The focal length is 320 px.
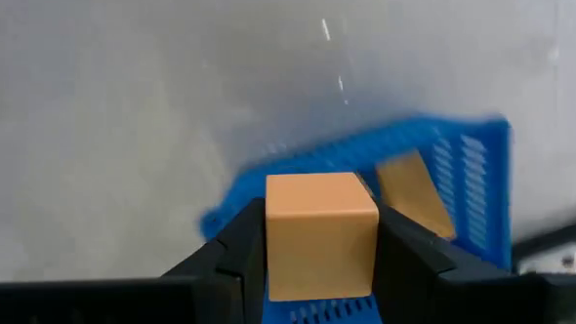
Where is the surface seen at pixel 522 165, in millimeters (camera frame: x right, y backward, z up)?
(166, -220, -2)

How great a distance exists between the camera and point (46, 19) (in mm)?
158

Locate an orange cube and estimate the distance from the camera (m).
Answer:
(321, 234), 0.087 m

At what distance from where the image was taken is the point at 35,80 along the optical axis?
0.168 meters

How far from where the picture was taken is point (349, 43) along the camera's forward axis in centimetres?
17.7

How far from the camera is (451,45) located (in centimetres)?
18.3

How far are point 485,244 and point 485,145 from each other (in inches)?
2.53

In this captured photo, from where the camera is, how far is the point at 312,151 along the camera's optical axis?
0.198 meters

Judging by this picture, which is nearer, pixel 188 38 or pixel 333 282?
pixel 333 282

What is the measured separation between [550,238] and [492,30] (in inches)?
6.67

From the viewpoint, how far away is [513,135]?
8.27 inches

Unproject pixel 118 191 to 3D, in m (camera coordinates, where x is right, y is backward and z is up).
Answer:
(-0.105, -0.198, -0.019)

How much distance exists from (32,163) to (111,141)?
0.049m

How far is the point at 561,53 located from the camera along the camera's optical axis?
0.627 ft

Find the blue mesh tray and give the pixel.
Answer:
[466,198]

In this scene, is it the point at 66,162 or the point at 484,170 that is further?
the point at 66,162

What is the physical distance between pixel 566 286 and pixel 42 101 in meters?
0.220

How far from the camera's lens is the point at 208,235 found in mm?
145
